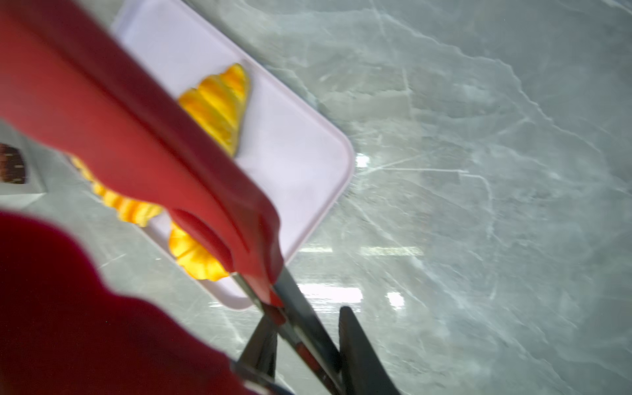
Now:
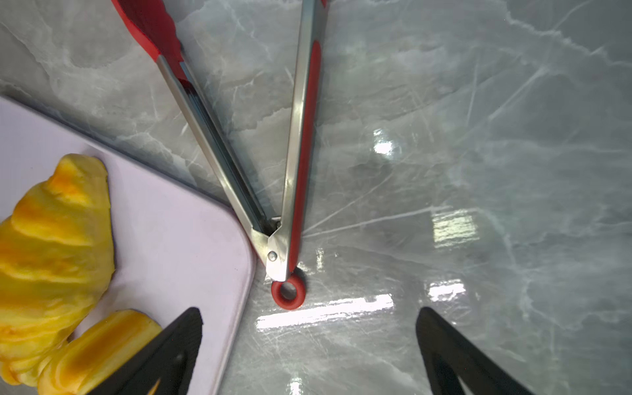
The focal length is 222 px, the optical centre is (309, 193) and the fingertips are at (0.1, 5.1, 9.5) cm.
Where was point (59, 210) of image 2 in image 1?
[231, 98]
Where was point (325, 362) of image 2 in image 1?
[373, 249]
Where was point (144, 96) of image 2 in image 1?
[298, 46]
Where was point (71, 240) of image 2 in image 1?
[231, 121]
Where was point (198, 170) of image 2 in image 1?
[324, 108]
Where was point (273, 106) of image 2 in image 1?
[389, 86]
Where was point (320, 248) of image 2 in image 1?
[391, 177]
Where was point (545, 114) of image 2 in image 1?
[523, 139]
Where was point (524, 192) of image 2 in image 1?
[504, 173]
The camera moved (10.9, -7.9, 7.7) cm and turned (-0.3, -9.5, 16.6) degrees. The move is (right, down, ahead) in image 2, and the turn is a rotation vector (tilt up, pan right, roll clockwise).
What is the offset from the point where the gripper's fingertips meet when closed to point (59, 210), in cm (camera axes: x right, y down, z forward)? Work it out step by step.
In image 1: (231, 98)
Lens distortion: small
Without the rotation = (231, 98) rotated by (0.3, 9.5, -16.6) degrees = (247, 121)
Disparity in x = 247 - 59 = 188 px
Pixels from centre = 247 - 309 = -62 px
Depth = (focal length · move right - pixels from centre · move ahead) / disparity = (222 · 10.9 - (-62) · 7.7) / 188 = (2419.8 - (-477.4)) / 188 = 2897.2 / 188 = 15.4 cm
Right of the camera = (x - centre x) · depth / focal length = (59 - 309) · 15.4 / 222 = -17.3 cm
Down from the camera = (y - centre y) · depth / focal length = (210 - 193) · 15.4 / 222 = 1.2 cm
From the fingertips = (right, down, depth) - fingertips = (-17.3, 1.2, 15.4) - (0.1, 5.1, 9.5) = (-17.4, -3.9, 5.9) cm
Is that point where the fingertips would close? no
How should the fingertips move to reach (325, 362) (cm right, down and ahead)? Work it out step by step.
In image 1: (373, 249)
Lens distortion: small
Without the rotation = (373, 249) rotated by (0.3, 9.5, -16.6) degrees = (429, 224)
Disparity in y = 224 - 362 = -138 px
Pixels from centre = 224 - 193 = 31 px
Depth = (focal length · move down - pixels from centre · move ahead) / disparity = (222 · (-7.9) - 31 · 7.7) / (-138) = (-1753.8 - 238.7) / (-138) = -1992.5 / (-138) = 14.4 cm
Right of the camera ≈ 1.1 cm
Down from the camera ≈ 10.3 cm
From the fingertips = (right, down, depth) - fingertips = (1.1, 10.3, 14.4) - (0.1, 5.1, 9.5) = (1.0, 5.2, 4.9) cm
Is that point where the fingertips would close? no
